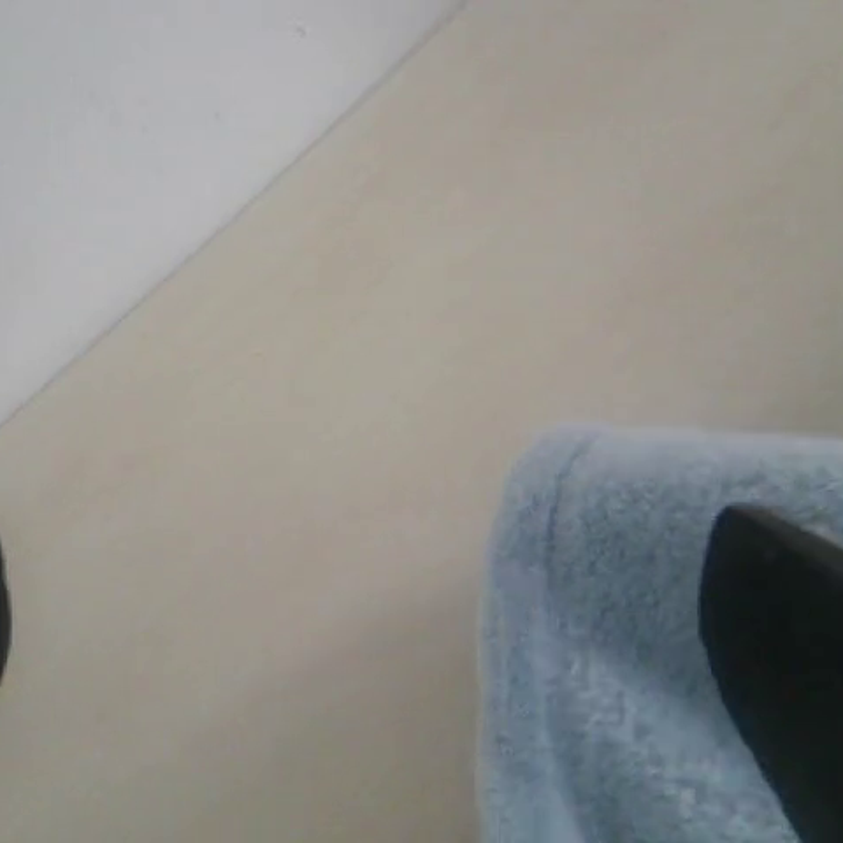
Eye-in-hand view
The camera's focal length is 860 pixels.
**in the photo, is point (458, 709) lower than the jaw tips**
Yes.

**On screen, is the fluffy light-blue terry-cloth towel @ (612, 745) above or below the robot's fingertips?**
The fluffy light-blue terry-cloth towel @ (612, 745) appears below the robot's fingertips in the 2D image.

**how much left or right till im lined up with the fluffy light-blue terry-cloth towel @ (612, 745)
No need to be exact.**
Looks like 5 centimetres to the right.

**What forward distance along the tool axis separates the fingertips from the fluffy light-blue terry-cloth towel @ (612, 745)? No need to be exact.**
4 centimetres from the fingertips.

